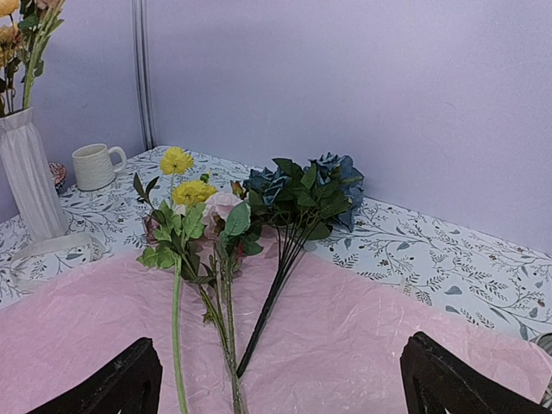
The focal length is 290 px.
1. How far is the vase at pixel <31, 177> to the pink paper at pixel <103, 328>? Give it in inches.
Around 11.0 inches
2. Pixel <122, 194> to pixel <251, 176>, how far? Give it in inches.
Around 11.7 inches
3. Tell me the distance between the camera and the pink paper at pixel <103, 328>. Give it in inches.
Around 11.5 inches
4. depth from camera for the vase at pixel <31, 177>
Give it in inches.
Around 14.1 inches
5. what is distance of pixel <251, 176> to the camera
Give it in inches.
Around 20.8 inches
